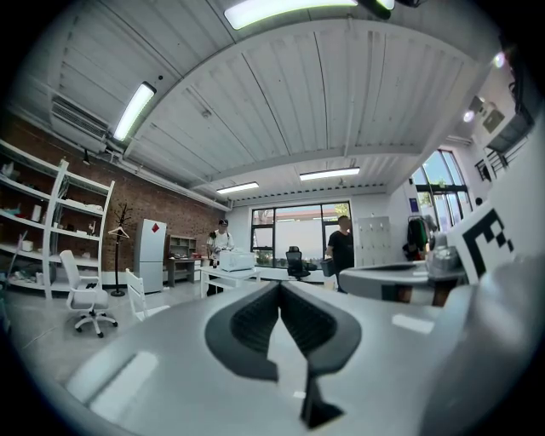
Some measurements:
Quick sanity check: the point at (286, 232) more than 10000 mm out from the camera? no
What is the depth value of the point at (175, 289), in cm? approx. 226.4 cm
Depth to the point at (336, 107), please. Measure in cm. approx. 128.8 cm
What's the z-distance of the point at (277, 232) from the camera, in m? approx. 4.405 m
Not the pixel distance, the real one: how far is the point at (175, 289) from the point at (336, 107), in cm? approx. 449.7 cm
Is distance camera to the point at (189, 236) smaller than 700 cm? yes
